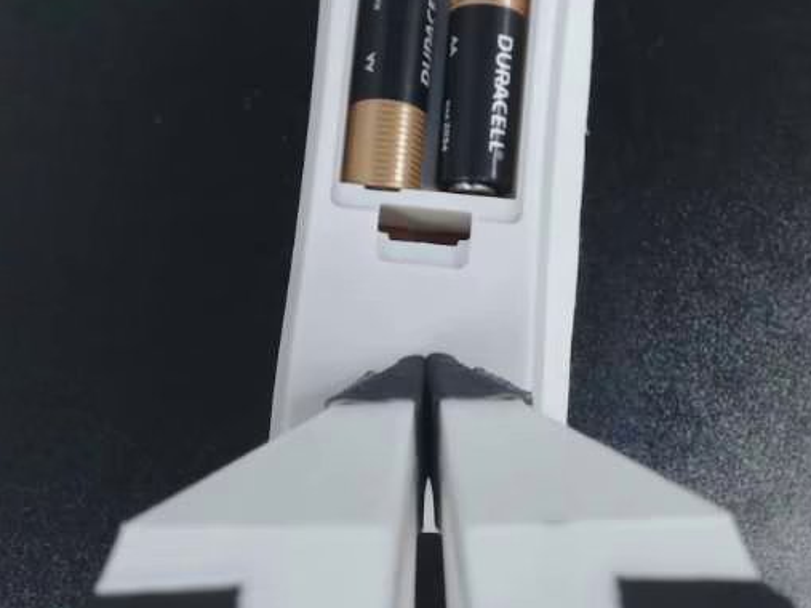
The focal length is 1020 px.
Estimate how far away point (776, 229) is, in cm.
20.4
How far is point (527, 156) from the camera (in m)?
0.184
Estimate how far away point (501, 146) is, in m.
0.181
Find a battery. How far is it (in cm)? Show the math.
Pixel: (392, 77)
Endpoints: (354, 67), (432, 75)
Apparent size = sqrt((432 - 354)**2 + (75 - 67)**2) = 78 px
Real size ~ 1.4 cm
Depth = focal length * real size / apparent size = 1020 * 1.4 / 78 = 18.3 cm
